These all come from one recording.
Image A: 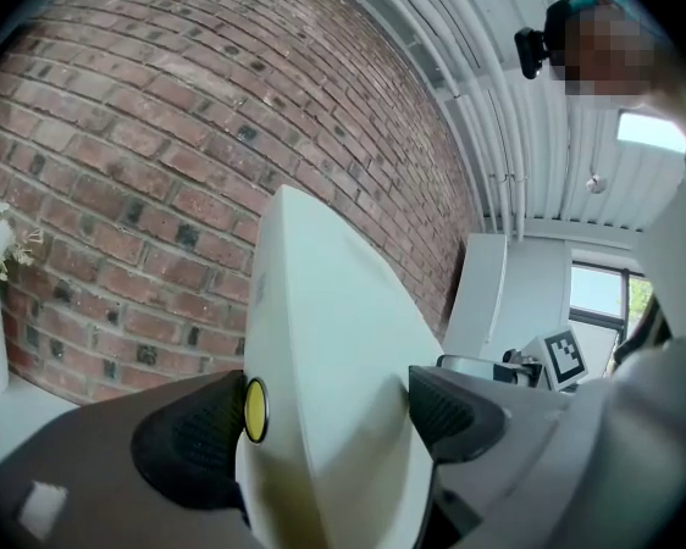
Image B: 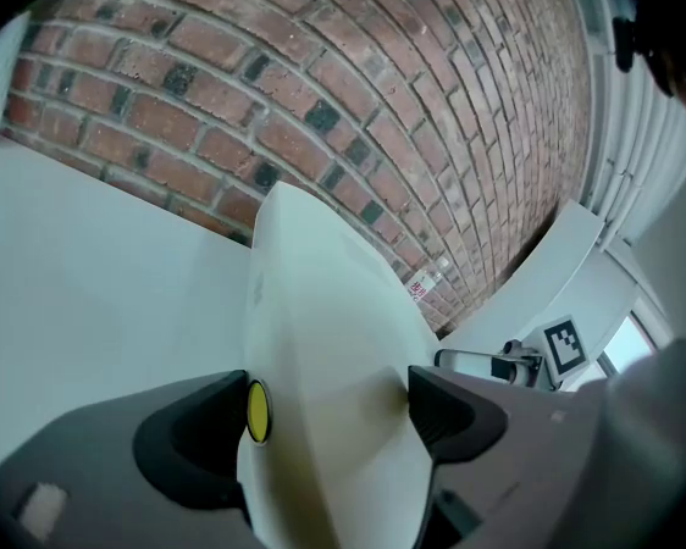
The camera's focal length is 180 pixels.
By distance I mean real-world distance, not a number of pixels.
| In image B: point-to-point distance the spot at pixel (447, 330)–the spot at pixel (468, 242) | 78.9 centimetres |
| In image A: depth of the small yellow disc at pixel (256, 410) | 6.5 centimetres |
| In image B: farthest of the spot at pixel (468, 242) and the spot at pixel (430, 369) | the spot at pixel (468, 242) |
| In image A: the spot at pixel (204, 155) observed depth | 25.5 centimetres |
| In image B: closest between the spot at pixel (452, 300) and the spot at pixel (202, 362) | the spot at pixel (202, 362) |
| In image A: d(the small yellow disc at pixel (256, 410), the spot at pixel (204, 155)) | 40.1 centimetres |
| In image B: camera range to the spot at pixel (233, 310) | 20.2 centimetres |
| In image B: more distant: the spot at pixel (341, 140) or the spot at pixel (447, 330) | the spot at pixel (447, 330) |
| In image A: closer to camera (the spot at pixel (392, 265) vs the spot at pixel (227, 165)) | the spot at pixel (227, 165) |
